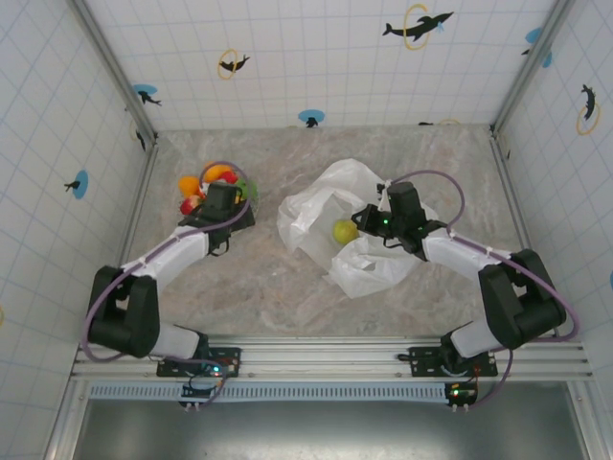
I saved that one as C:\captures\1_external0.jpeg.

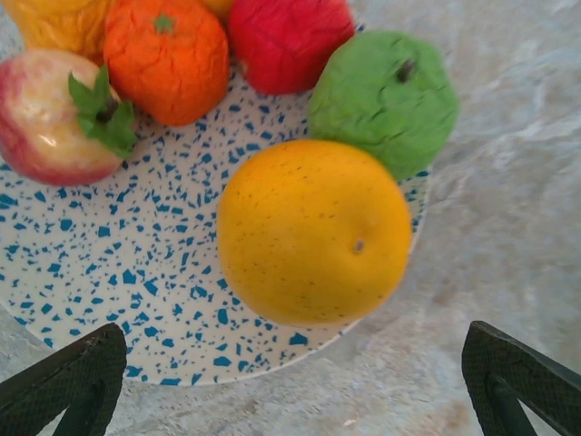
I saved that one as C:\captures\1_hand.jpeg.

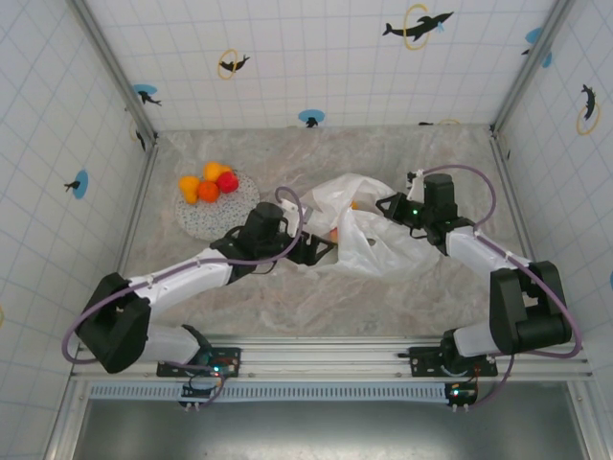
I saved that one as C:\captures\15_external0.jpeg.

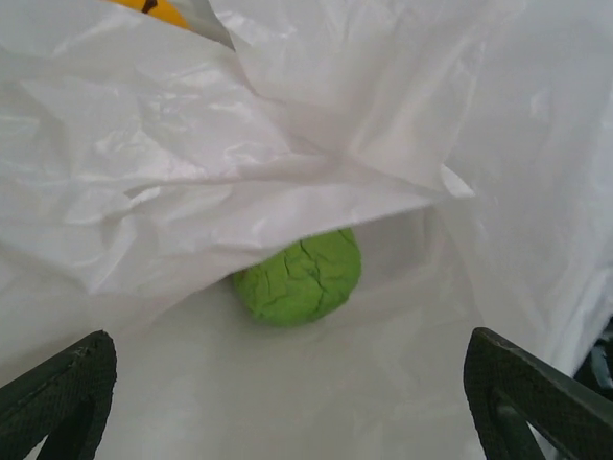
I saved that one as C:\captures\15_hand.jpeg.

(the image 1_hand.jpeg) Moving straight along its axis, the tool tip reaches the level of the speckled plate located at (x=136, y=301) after 2.7 inches.
